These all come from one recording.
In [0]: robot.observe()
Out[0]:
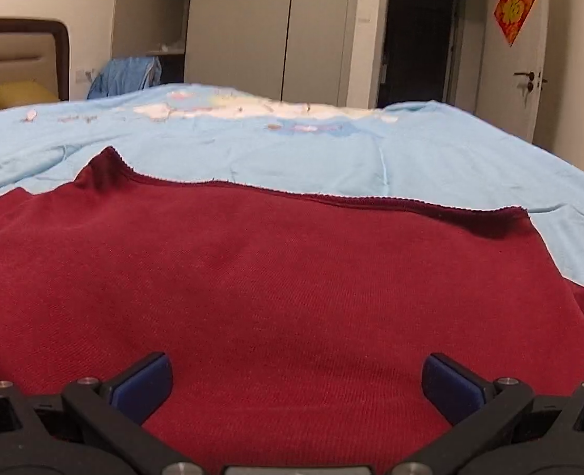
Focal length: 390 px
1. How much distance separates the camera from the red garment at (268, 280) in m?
0.19
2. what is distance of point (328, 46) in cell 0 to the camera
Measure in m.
2.65
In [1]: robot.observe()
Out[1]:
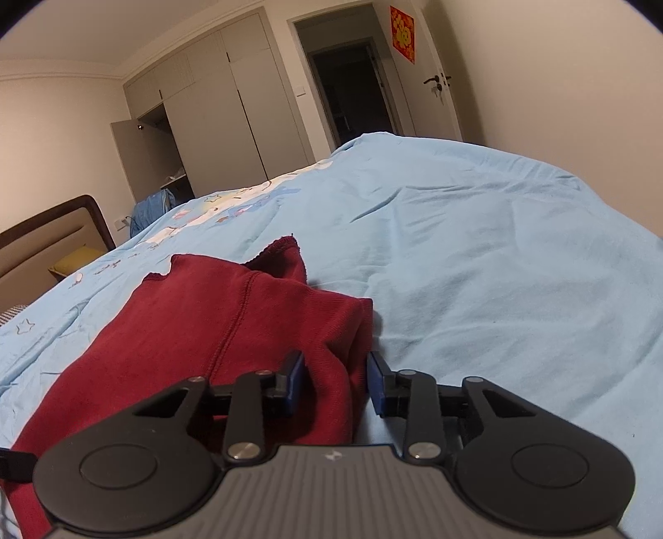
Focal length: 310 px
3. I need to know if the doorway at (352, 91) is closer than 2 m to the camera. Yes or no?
No
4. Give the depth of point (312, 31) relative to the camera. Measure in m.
2.60
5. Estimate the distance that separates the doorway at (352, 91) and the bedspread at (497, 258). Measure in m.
4.33
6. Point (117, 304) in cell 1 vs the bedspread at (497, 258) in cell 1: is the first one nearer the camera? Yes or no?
No
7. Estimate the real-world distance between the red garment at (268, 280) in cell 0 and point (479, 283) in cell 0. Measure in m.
0.12
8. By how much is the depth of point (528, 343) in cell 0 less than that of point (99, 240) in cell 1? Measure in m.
1.66
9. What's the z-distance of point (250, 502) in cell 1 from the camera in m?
0.04
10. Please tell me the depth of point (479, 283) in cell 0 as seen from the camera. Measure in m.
0.21
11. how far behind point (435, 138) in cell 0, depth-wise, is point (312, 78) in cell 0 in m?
1.98
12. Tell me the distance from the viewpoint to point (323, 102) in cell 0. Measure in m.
2.81
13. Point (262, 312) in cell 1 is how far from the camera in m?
0.16
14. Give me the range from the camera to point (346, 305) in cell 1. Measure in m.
0.15
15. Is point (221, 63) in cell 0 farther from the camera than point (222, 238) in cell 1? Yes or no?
Yes
